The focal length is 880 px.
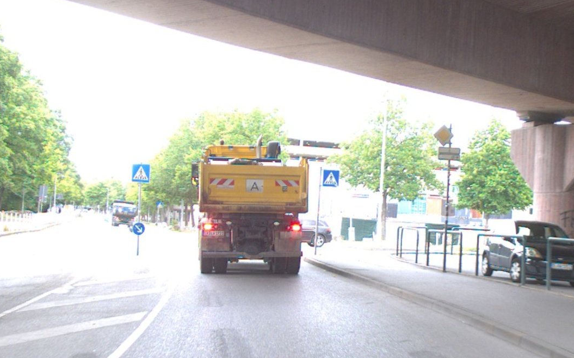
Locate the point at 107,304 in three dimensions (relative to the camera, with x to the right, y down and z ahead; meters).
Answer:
(-2.90, 1.96, 14.62)

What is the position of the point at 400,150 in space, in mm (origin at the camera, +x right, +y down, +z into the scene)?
(7980, -1898, 61613)

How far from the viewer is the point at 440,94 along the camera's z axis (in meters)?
27.3

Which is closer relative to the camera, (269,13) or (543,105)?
(269,13)

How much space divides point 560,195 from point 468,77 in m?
6.00

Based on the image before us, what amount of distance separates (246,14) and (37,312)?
8.23m

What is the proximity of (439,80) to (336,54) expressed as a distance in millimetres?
3754

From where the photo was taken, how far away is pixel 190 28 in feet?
70.6

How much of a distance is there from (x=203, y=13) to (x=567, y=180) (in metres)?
13.1

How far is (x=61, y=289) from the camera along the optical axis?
17095 millimetres

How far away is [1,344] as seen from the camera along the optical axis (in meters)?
10.2

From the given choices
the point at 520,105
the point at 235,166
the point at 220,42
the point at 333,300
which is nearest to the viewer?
the point at 333,300

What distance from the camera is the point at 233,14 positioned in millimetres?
19260

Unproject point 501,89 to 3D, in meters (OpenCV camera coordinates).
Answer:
(6.09, -2.43, 24.68)

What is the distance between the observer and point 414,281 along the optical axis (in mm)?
18486

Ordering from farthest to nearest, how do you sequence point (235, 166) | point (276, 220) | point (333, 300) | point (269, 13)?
1. point (235, 166)
2. point (276, 220)
3. point (269, 13)
4. point (333, 300)

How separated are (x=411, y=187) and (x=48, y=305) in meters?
50.3

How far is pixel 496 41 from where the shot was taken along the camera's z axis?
23574 millimetres

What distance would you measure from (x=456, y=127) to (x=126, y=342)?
14.5 m

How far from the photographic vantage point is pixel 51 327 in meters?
11.8

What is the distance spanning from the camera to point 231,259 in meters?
21.6

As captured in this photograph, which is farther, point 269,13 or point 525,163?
point 525,163

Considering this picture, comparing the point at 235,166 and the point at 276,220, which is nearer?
the point at 276,220
